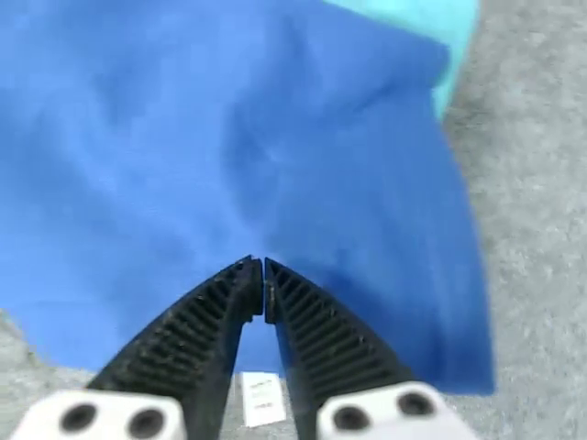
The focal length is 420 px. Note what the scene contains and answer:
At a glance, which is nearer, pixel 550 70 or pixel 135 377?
pixel 135 377

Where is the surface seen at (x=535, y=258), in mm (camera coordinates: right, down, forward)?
(153, 27, 260)

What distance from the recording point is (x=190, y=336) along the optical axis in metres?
0.096

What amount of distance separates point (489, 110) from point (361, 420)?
21.4 cm

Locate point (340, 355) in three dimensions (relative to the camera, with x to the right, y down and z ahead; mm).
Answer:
(12, 31, 93)

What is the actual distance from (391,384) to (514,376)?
0.799 feet

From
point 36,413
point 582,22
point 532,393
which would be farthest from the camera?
point 532,393

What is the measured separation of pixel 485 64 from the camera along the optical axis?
232 mm

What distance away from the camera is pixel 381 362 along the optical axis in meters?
0.090

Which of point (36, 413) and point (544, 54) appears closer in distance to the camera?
point (36, 413)

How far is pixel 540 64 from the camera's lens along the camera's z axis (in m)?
0.235

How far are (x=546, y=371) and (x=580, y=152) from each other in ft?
0.476

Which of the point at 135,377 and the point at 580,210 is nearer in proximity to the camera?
the point at 135,377

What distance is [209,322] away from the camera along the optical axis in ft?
0.333

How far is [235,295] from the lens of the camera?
0.369 feet

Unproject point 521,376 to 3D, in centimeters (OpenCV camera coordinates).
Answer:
(15.5, 10.8, 27.7)

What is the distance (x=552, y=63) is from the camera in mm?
235

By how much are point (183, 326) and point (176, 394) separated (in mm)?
21

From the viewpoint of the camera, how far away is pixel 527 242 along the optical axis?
0.843 feet

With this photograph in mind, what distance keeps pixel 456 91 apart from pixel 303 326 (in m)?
0.186

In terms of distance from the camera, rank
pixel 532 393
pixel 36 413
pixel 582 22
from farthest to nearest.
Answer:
pixel 532 393 > pixel 582 22 > pixel 36 413

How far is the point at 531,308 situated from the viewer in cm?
26.7

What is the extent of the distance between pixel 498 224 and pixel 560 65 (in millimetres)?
96
